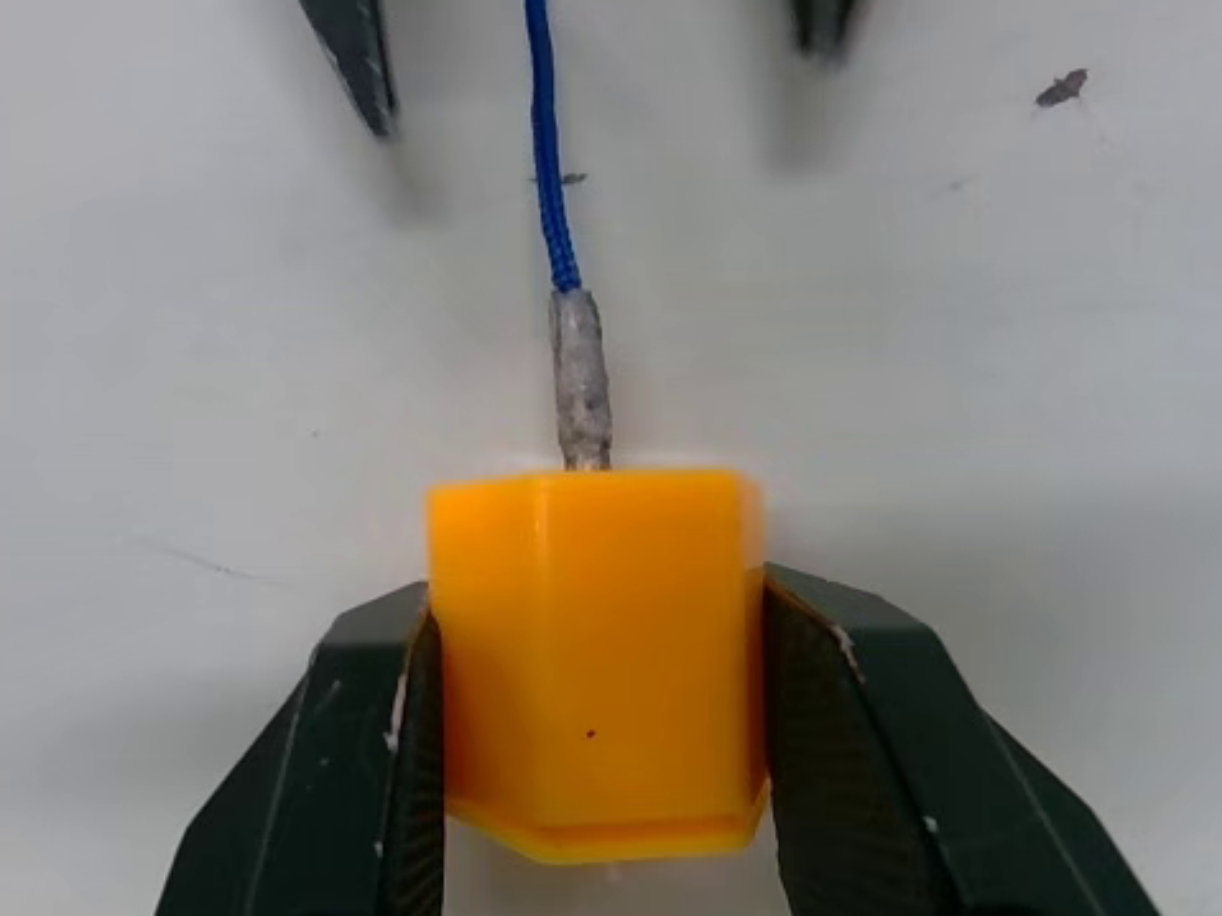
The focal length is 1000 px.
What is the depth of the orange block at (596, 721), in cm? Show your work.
True size ≈ 3.2 cm
Endpoints: (596, 473), (596, 863)
Size in pixels = 863 - 473 = 390 px
Distance from the camera = focal length * true size / size in pixels = 1000 * 3.2 / 390 = 8.2 cm
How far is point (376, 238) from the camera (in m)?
0.112
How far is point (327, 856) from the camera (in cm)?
6.1
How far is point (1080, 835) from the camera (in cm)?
6.2
